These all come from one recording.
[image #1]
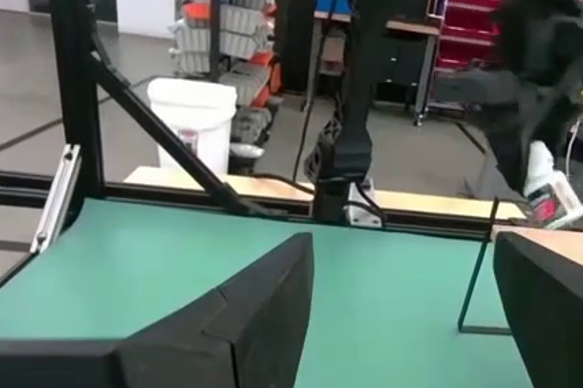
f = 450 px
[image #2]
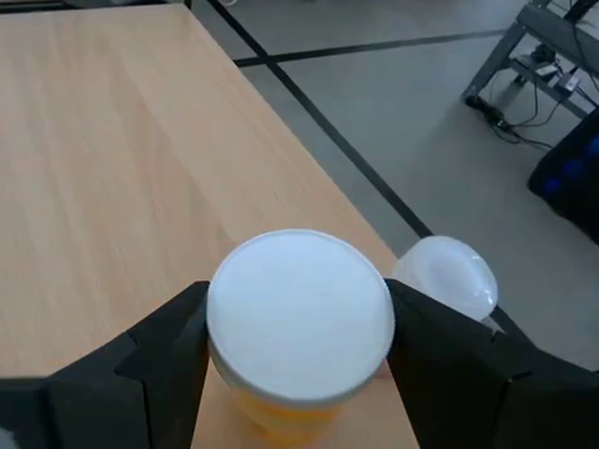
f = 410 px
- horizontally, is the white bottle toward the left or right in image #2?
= right
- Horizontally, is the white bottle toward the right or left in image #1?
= right
